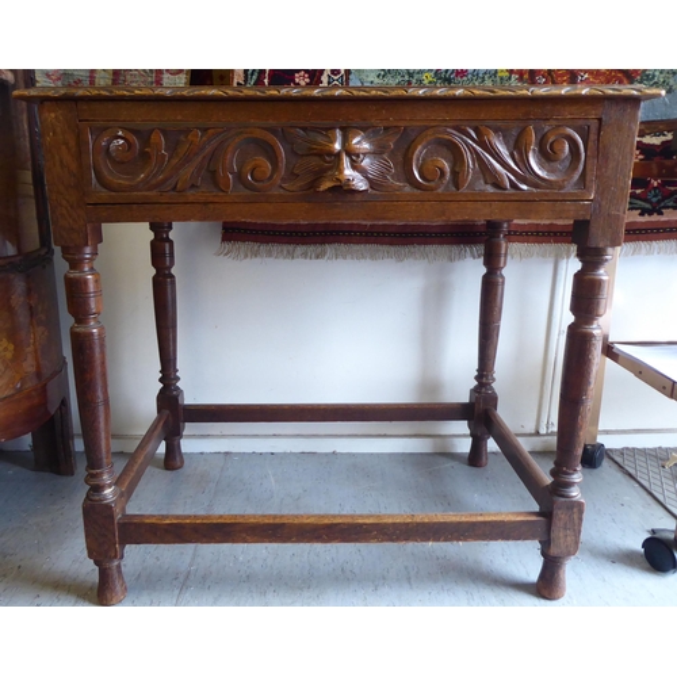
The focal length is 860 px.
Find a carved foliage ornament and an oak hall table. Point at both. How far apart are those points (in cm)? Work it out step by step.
Carved foliage ornament: pixel (336, 157), depth ≈ 115.7 cm
Oak hall table: pixel (321, 190), depth ≈ 116.3 cm
Difference across the image ≈ 4.7 cm
Depth difference = 116.3 − 115.7 = 0.6 cm
Total distance = √(difference across the image² + depth difference²) = √(4.7² + 0.6²) = 4.7 cm
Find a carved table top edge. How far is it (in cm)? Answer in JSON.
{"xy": [355, 91], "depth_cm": 112.3}
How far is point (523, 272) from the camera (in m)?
1.701
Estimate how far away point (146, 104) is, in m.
1.144
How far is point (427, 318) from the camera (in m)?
1.729
